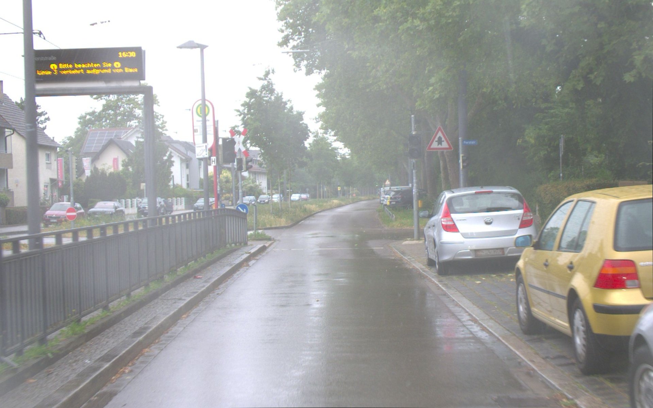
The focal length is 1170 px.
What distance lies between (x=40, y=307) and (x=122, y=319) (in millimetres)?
3174

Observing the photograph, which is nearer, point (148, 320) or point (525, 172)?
point (148, 320)

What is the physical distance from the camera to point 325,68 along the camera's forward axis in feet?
190

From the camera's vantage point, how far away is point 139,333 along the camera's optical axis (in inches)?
471

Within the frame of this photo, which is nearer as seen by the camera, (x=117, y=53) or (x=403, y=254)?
(x=117, y=53)

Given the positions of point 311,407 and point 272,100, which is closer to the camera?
point 311,407

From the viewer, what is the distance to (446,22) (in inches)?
975

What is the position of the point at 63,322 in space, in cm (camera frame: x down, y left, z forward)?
(106, 227, 1015)

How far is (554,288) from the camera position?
9621 mm

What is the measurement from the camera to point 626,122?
3072 centimetres

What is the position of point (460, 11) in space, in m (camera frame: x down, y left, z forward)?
(-4.01, -2.91, 24.95)

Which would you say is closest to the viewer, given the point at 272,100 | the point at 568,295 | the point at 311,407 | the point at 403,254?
the point at 311,407

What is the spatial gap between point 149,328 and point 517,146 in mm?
48803

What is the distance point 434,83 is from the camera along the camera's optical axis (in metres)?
31.4

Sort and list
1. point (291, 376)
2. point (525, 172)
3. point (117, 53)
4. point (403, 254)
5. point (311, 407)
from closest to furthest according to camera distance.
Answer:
point (311, 407)
point (291, 376)
point (117, 53)
point (403, 254)
point (525, 172)

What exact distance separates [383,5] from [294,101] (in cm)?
2885

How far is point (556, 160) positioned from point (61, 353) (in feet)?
141

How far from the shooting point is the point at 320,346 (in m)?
11.3

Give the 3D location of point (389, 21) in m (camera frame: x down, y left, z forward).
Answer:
(-4.43, -1.62, 29.09)

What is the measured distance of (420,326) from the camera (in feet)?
114

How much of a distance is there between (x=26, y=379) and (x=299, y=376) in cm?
234

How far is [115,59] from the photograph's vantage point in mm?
16589

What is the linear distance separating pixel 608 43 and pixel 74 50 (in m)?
13.1
